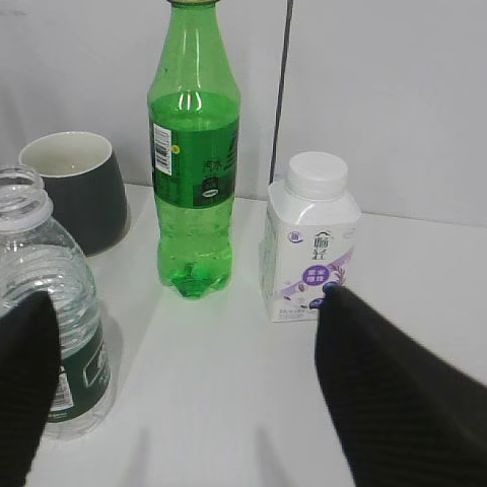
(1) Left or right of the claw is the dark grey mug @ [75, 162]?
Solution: Left.
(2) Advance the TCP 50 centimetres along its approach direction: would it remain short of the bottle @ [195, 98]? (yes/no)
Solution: No.
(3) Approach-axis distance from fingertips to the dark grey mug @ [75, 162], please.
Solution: Around 33.9 centimetres.
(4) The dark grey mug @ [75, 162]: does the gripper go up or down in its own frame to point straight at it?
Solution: Down.
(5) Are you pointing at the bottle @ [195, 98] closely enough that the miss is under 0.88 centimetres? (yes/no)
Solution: No.
